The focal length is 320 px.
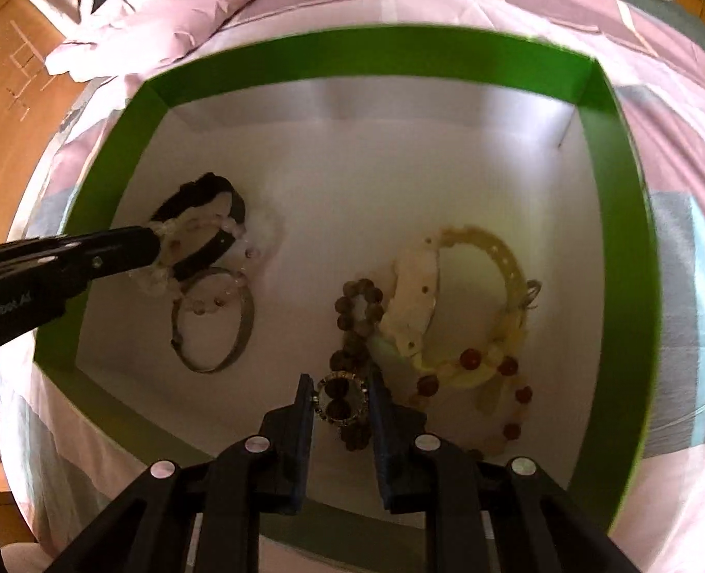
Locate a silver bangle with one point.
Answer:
(214, 322)

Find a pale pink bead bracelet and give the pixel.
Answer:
(224,225)

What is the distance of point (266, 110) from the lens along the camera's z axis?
185 mm

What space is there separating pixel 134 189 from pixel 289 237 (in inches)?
4.94

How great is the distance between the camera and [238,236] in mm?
170

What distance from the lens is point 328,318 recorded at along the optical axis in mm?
154

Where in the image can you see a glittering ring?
(341, 395)

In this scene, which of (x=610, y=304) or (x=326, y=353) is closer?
(x=610, y=304)

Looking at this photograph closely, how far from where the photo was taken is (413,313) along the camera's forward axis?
4.24 inches

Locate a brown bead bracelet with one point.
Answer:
(357,302)

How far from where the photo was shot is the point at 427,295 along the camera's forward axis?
106mm

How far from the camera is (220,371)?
16.0 centimetres

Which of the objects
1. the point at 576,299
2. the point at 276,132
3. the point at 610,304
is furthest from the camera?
the point at 276,132

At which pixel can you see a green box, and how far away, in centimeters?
(348, 54), 13.2 centimeters

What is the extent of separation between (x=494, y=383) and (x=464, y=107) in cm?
14.2

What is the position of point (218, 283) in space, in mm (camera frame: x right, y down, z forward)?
(-78, -3, 174)

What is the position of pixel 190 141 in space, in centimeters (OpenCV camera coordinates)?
(-12.8, -11.8, 21.2)

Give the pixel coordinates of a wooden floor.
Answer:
[2,95]

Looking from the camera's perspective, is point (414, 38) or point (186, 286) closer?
point (414, 38)

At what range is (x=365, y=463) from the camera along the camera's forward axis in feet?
0.427

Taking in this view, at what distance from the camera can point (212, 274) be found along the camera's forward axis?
0.177 m

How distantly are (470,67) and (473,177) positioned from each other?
0.061m

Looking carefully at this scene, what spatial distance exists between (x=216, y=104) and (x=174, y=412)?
205mm
